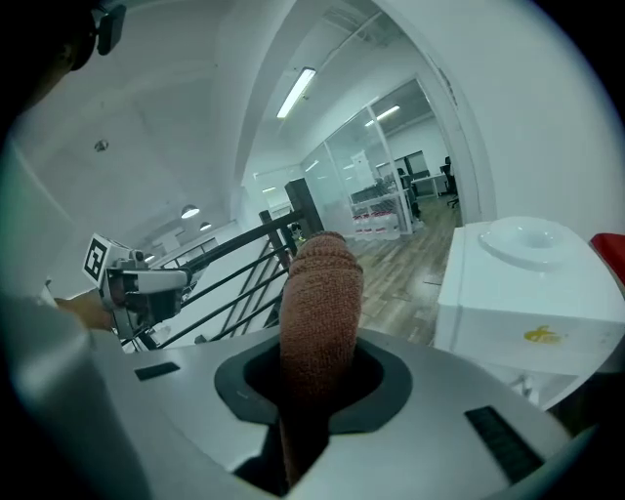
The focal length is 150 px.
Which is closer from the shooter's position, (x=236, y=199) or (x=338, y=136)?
(x=338, y=136)

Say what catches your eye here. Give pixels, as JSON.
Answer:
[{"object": "folded brown cloth", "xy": [318, 304]}, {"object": "dispenser", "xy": [528, 293]}]

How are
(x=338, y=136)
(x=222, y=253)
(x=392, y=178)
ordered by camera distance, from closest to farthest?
1. (x=222, y=253)
2. (x=392, y=178)
3. (x=338, y=136)

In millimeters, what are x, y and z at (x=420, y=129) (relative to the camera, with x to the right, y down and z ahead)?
(3406, -4017, 3393)

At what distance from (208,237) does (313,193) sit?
17.146 feet

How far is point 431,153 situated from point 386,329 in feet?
18.584

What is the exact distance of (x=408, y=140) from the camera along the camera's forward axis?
12.782 feet

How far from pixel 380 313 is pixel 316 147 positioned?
11.730ft

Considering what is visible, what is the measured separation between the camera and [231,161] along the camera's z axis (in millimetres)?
2031

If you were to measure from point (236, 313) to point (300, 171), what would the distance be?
150.04 inches

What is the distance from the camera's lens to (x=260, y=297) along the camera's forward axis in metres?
2.287

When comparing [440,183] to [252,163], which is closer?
[252,163]

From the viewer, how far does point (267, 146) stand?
3.151m

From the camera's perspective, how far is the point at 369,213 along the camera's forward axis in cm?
285.9

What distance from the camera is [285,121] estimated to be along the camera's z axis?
2680mm

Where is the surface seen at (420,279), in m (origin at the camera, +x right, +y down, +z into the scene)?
(1.043, 0.278, 1.293)

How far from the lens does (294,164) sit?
3.671 m

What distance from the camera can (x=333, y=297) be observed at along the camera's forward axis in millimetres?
70
